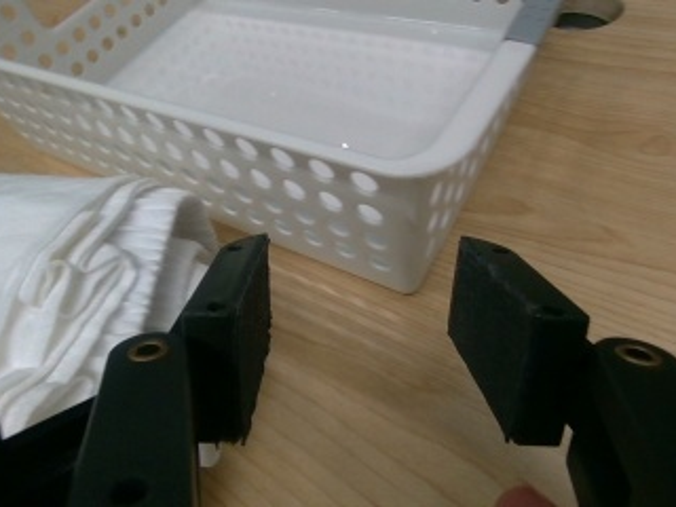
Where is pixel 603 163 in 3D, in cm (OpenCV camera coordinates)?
(12.2, -4.1, 21.6)

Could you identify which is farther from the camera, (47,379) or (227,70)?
(227,70)

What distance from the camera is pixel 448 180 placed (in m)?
0.151

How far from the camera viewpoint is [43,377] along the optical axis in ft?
0.391

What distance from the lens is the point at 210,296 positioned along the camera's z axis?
7.6 cm

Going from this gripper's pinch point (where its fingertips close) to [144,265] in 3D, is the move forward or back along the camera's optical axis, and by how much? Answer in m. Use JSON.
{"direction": "forward", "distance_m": 0.028}

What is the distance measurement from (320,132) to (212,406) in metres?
0.205

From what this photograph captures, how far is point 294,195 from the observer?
16.5 cm

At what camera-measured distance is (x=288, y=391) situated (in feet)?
0.576

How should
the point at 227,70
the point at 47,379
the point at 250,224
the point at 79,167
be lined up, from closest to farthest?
1. the point at 47,379
2. the point at 250,224
3. the point at 79,167
4. the point at 227,70

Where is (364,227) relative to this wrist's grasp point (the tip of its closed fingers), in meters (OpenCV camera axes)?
(0.006, -0.018, 0.045)

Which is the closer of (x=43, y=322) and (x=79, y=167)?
(x=43, y=322)

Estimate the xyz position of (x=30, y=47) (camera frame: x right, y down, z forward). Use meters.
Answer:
(-0.189, -0.127, 0.271)

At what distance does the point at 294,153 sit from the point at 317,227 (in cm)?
4.1

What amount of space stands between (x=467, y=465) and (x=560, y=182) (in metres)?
0.133

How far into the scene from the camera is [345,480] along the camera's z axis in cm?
15.5

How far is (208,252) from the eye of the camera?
0.586 feet

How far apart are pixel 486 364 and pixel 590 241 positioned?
132mm

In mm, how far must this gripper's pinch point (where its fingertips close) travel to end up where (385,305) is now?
81

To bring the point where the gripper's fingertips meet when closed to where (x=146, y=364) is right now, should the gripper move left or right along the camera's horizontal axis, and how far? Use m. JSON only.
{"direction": "left", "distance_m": 0.031}

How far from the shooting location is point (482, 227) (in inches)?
8.12

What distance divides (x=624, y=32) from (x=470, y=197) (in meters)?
0.152

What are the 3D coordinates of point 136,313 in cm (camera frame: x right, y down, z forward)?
(-5.9, 1.8, 13.2)

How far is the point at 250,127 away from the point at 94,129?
4.23 inches

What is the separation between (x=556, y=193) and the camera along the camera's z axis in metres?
0.211

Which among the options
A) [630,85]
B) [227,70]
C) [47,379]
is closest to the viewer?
[47,379]

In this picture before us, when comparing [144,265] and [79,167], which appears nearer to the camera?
[144,265]
